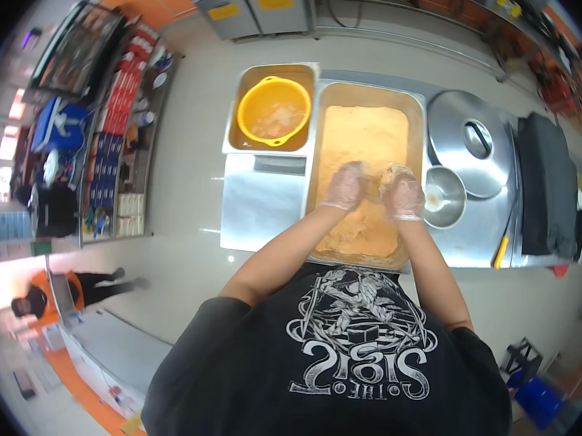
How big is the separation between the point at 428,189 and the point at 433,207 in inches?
2.69

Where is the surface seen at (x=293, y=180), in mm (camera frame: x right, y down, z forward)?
(8, -126, 749)

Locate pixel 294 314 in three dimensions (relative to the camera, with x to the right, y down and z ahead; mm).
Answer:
(5, 132, 286)

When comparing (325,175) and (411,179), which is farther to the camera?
(325,175)

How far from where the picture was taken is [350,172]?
0.461 meters

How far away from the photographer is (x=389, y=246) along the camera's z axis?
661 millimetres

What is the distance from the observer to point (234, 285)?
40.1 cm

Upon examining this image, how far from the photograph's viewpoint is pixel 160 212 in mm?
1818

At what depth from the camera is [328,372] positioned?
7.36 inches

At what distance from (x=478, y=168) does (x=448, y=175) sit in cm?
17.1

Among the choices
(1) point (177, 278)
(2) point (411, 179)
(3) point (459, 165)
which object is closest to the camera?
(2) point (411, 179)

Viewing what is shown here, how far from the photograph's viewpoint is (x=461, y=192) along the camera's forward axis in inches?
22.46

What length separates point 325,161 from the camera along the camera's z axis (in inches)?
26.93

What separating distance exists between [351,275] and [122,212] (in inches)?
73.36

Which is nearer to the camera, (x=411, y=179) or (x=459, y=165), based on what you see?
(x=411, y=179)

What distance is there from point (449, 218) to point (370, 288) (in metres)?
0.460

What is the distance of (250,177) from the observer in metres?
0.739

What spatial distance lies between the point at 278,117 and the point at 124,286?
8.328 feet

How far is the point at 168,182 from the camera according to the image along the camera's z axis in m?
1.806

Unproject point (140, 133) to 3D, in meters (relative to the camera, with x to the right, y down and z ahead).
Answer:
(-1.448, -0.818, 1.673)

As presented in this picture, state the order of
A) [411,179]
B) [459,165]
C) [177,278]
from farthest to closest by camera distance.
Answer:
[177,278] → [459,165] → [411,179]

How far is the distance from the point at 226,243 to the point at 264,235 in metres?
0.146
